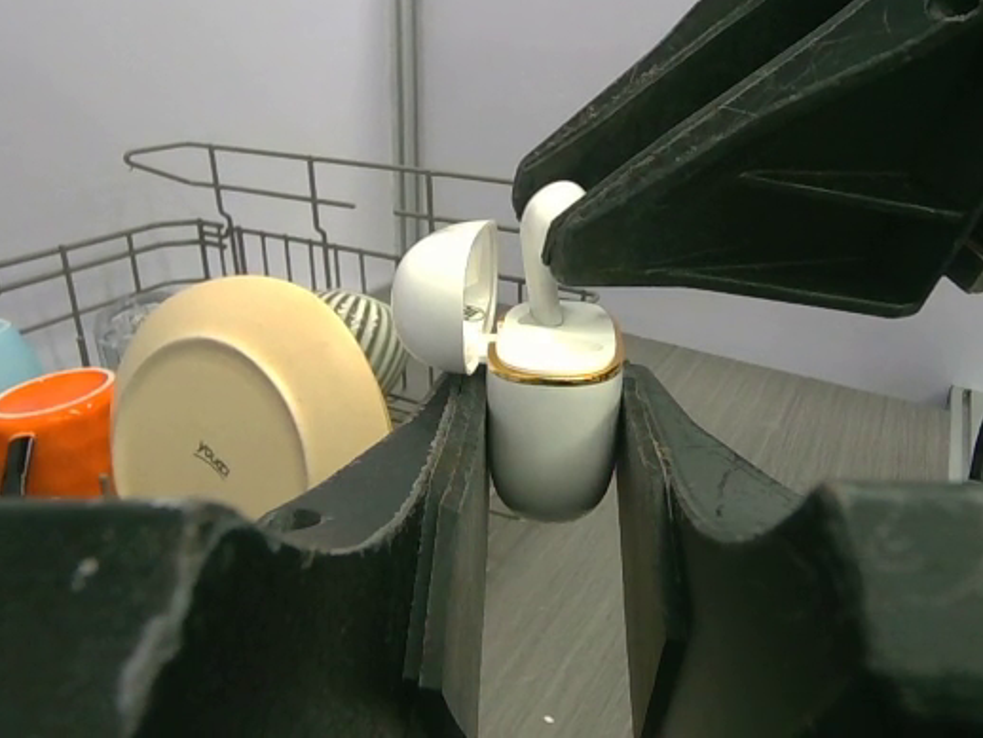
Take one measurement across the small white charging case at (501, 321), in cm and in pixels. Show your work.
Physical size ~ 5.1 cm
Opposite edges: (444, 230), (606, 489)
Apparent size = sqrt((606 - 444)**2 + (489 - 230)**2) = 305 px
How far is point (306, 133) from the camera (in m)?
0.871
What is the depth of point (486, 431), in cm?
12.2
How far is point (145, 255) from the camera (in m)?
0.706
